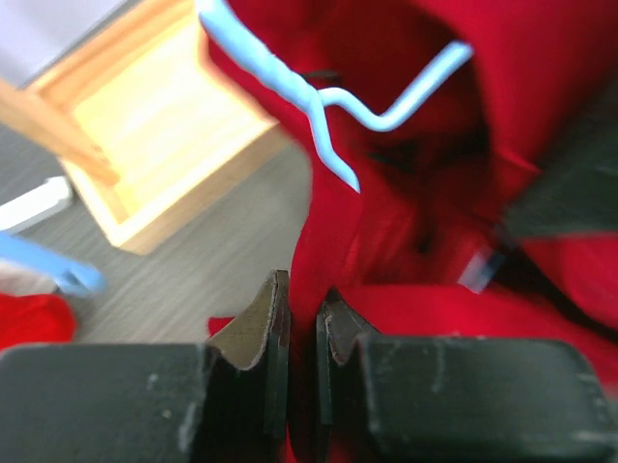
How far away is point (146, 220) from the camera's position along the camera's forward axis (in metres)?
0.37

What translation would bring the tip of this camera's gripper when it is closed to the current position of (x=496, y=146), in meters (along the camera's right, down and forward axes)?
(0.063, -0.046, -0.028)

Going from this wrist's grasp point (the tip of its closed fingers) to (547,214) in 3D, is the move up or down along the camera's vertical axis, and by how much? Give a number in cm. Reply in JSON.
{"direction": "up", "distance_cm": 2.4}

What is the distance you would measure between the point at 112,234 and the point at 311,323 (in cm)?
32.9

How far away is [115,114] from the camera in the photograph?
0.46 meters

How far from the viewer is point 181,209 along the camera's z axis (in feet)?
1.28

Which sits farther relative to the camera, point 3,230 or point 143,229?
point 3,230

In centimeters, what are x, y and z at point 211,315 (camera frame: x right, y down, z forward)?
(-10.1, 8.5, 39.0)

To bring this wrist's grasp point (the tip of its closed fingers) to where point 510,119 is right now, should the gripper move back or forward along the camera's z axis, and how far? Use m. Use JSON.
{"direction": "back", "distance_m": 0.033}

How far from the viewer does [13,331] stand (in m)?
0.31

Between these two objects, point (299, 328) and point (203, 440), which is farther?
point (299, 328)

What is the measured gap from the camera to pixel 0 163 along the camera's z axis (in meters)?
0.47

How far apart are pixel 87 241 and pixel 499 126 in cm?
44.4

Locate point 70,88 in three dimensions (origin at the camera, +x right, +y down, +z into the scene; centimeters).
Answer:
(-28.7, -17.4, 45.0)

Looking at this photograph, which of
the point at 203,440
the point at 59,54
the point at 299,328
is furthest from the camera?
the point at 59,54

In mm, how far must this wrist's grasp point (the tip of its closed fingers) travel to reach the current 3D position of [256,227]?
263

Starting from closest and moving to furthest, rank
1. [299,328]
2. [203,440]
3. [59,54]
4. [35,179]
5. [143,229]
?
[203,440]
[299,328]
[143,229]
[35,179]
[59,54]

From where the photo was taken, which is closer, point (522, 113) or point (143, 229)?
point (522, 113)

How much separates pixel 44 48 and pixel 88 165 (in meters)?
0.22

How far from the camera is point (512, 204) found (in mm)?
129

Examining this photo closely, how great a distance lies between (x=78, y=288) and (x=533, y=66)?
17.99 inches

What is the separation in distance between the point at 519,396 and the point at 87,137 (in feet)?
1.67

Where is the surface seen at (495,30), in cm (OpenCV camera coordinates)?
(5.2, -5.6, 10.4)

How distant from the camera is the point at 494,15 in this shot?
0.337 feet

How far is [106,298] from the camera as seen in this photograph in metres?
0.41

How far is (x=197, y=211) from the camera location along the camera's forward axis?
41.4 cm
